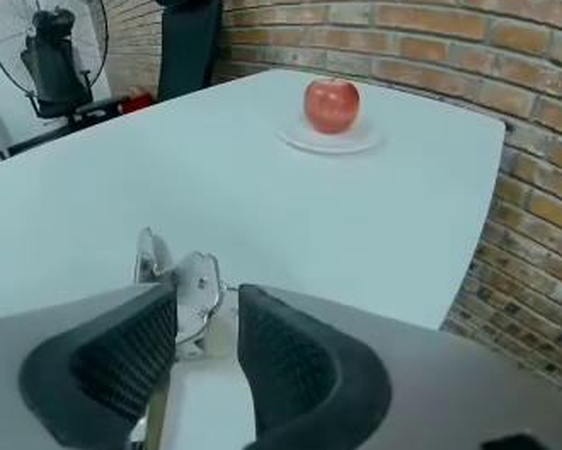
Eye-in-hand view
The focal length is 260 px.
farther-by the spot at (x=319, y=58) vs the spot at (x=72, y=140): 24 cm.
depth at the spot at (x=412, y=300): 20 cm.
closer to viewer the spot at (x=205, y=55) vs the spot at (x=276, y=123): The spot at (x=276, y=123).
